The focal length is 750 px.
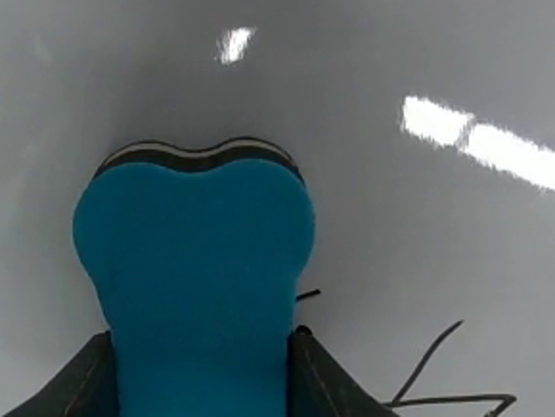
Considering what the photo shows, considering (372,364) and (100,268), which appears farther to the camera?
(372,364)

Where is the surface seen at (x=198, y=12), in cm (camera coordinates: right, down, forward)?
(-1.5, -3.5, 13.8)

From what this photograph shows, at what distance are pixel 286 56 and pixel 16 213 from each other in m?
0.062

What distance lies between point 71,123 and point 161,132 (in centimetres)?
1.8

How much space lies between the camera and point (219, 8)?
13.7 cm

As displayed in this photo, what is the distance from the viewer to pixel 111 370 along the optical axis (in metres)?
0.126

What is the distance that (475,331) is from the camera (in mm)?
152

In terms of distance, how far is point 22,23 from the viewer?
139mm

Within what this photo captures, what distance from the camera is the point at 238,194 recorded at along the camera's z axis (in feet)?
0.400

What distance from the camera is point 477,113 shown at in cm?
14.1

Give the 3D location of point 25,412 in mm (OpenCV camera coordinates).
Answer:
(-35, 28, 99)

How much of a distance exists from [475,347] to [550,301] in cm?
1.7

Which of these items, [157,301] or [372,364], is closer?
[157,301]

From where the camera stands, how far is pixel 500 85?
0.459 feet

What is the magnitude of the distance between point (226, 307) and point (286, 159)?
29 millimetres

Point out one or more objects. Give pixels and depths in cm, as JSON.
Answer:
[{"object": "eraser", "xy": [194, 268], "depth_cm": 12.5}]

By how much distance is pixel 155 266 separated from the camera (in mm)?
124
